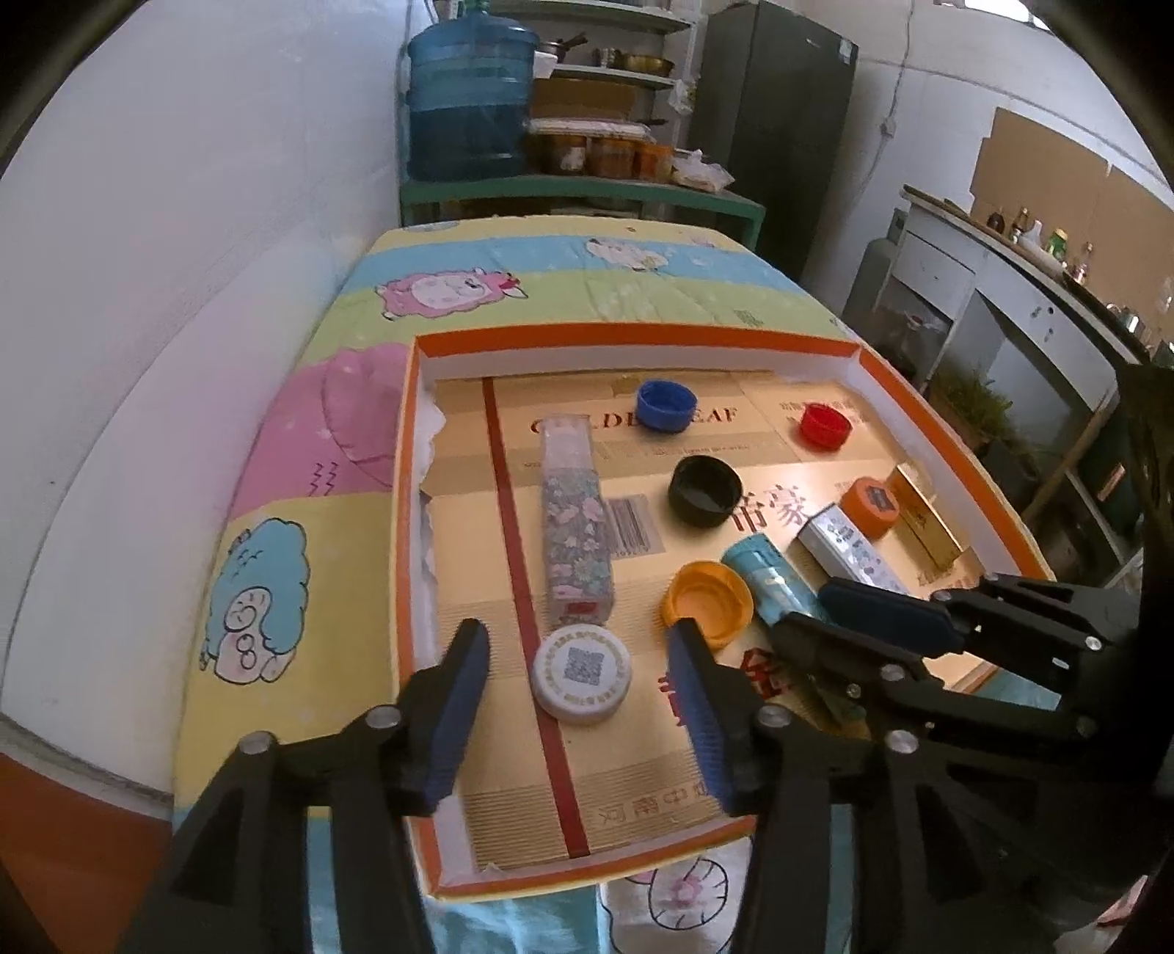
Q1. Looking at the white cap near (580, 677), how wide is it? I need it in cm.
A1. 2.9 cm, roughly.

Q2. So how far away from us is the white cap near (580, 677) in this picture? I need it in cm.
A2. 12.4 cm or so.

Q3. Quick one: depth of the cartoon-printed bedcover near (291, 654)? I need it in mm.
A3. Estimated at 128 mm.

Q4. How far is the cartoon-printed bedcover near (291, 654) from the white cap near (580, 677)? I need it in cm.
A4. The distance is about 10.1 cm.

